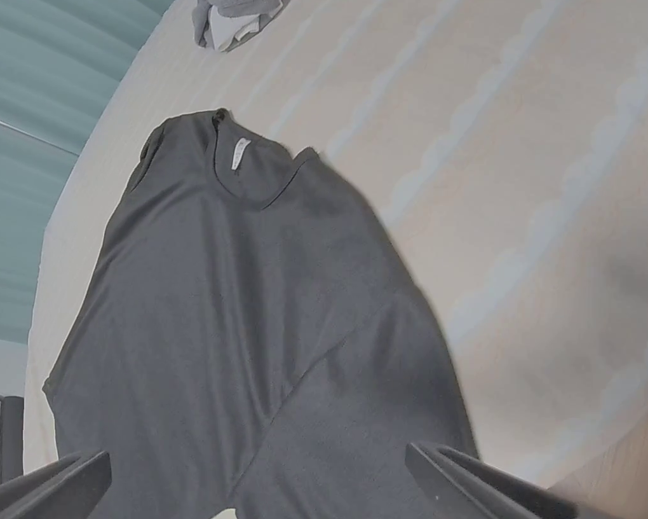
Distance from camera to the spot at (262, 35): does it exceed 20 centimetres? Yes.
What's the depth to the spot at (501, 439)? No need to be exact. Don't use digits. Thirteen centimetres.
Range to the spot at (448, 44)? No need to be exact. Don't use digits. Twenty-one centimetres.
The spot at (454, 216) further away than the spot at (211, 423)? No.
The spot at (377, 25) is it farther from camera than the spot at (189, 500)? Yes.
